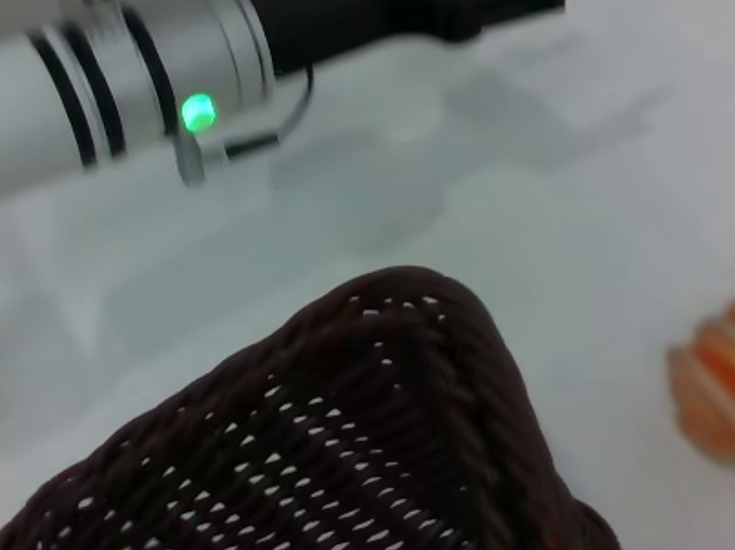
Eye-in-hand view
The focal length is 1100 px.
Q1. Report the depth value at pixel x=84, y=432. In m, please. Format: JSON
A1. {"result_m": 0.443}

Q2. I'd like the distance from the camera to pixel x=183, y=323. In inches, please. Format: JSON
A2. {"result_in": 18.7}

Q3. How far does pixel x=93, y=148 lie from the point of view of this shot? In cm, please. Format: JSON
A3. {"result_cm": 36.2}

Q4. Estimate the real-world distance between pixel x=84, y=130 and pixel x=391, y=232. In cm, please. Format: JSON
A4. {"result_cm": 17.4}

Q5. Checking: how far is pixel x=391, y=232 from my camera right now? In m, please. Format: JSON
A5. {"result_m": 0.493}

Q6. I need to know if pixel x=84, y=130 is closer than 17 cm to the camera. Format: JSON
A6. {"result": false}

